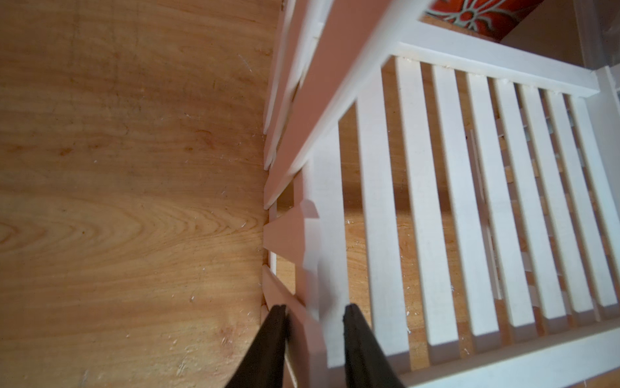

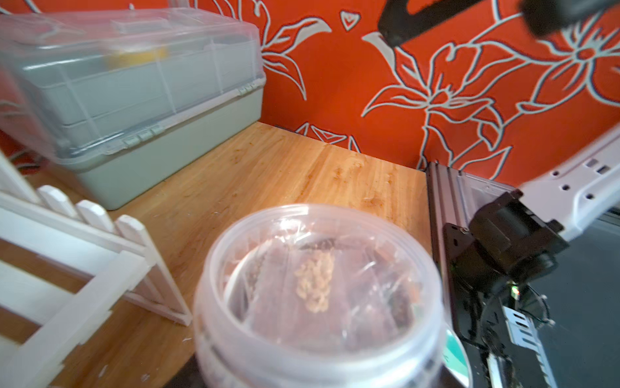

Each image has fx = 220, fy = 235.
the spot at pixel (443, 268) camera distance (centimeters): 36.1
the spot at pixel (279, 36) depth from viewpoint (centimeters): 54.4
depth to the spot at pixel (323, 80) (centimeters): 56.4
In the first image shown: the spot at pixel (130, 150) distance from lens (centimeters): 21.0
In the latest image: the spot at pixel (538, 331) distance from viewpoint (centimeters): 31.3
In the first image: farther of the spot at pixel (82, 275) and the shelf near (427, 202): spot at pixel (82, 275)
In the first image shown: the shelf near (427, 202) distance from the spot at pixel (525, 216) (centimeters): 7.6
